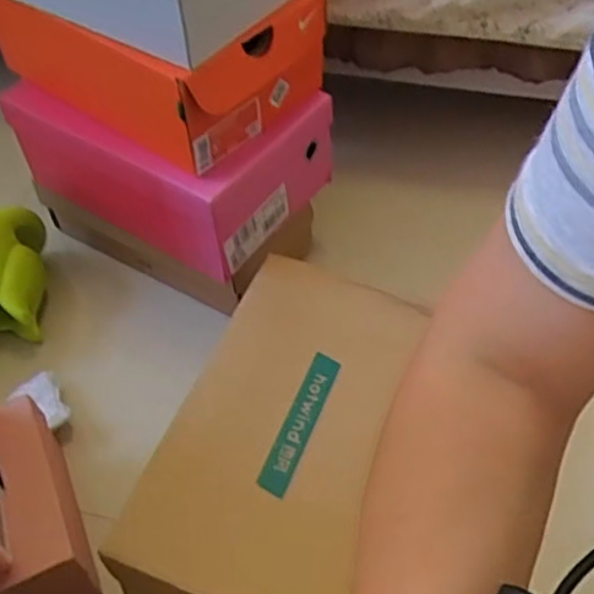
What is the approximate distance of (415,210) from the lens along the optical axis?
1019 millimetres

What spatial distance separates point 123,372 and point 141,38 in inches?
14.32

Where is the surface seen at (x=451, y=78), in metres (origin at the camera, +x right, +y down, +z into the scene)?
(0.189, -0.267, 0.873)

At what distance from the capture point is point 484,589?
11.12 inches

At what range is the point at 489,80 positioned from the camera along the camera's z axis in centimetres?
86.6

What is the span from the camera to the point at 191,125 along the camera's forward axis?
616 millimetres

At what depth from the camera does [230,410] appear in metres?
0.633

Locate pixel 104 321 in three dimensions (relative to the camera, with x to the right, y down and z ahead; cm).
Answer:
(-22.4, 2.8, 84.2)

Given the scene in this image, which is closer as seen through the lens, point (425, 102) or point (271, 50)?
point (271, 50)

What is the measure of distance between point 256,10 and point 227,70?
0.067 metres

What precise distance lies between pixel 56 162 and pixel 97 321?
0.188 m

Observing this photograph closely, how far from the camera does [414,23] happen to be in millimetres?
795

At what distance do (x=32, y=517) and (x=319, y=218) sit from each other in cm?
56.1

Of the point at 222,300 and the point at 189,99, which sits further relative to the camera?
the point at 222,300

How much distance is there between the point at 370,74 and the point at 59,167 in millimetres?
400

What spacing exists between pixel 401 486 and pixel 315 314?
1.274 ft

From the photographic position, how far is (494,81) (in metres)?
0.866

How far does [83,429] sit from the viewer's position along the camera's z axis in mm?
755

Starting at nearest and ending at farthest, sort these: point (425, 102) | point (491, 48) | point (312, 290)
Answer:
point (312, 290)
point (491, 48)
point (425, 102)

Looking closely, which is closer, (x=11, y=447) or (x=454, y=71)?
(x=11, y=447)

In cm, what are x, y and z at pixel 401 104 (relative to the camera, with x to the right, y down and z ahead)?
(13.7, -25.3, 94.1)

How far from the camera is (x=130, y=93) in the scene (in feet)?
2.080

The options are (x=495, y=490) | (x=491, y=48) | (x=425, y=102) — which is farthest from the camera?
(x=425, y=102)
